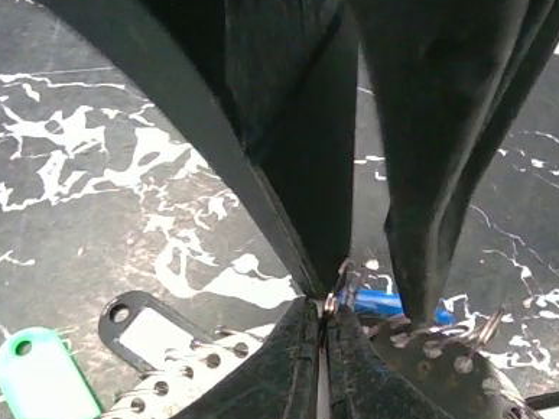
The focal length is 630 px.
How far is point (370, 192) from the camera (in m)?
0.226
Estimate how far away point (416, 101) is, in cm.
7.7
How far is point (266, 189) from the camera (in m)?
0.109
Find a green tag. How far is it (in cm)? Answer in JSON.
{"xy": [48, 395], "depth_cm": 19.4}
